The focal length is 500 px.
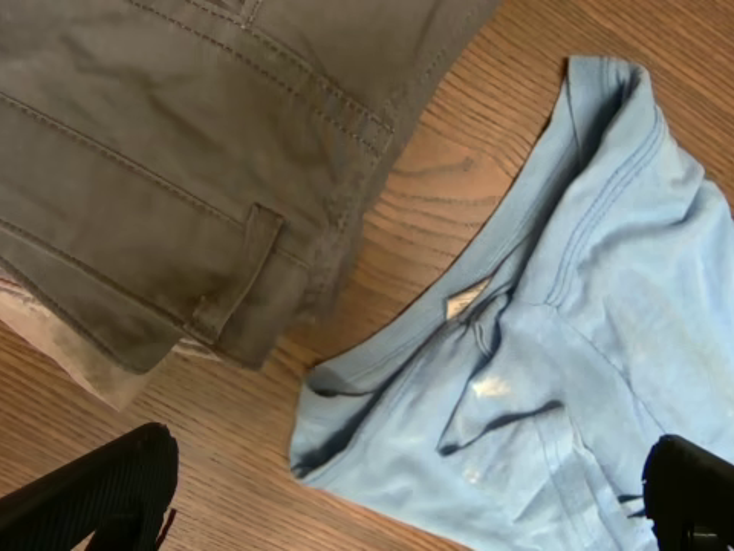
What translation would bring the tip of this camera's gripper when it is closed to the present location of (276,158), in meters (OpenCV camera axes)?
(-0.037, -0.071, 0.065)

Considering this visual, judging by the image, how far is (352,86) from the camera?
16.0 centimetres

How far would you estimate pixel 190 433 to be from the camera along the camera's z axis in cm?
25.4

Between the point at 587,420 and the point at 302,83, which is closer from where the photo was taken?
the point at 302,83

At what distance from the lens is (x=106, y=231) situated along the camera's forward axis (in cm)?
16.6

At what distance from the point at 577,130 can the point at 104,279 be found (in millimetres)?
212

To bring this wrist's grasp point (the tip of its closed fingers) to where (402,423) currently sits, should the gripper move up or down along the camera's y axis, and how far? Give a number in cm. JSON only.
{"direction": "down", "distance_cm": 4.1}

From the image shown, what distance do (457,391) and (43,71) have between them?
0.680 ft

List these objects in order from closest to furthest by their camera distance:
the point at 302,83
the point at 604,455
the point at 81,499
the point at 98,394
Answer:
the point at 81,499 → the point at 302,83 → the point at 98,394 → the point at 604,455

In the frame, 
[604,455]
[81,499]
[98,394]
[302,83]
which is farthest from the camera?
[604,455]

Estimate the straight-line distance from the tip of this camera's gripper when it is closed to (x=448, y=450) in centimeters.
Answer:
17.3

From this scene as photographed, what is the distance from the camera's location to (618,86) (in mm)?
231

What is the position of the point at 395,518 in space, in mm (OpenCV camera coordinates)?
(15, 127, 259)

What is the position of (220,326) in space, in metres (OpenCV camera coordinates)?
(-0.044, 0.016, 0.156)

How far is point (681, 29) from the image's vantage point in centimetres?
23.3

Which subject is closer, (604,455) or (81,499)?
(81,499)

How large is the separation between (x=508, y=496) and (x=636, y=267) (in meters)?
0.137

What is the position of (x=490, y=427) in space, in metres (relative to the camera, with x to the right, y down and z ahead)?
(0.064, 0.079, 0.252)

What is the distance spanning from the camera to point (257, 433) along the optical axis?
10.03 inches

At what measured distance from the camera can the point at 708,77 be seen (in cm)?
23.6

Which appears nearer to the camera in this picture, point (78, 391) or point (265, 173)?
point (265, 173)

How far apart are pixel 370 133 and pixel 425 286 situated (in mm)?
102

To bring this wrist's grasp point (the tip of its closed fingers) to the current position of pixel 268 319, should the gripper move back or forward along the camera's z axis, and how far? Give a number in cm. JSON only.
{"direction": "forward", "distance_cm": 6.7}

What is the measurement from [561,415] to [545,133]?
0.146 metres

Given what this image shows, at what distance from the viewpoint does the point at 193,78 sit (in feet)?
0.521

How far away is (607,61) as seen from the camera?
9.12 inches

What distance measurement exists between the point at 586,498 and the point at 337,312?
0.541 ft
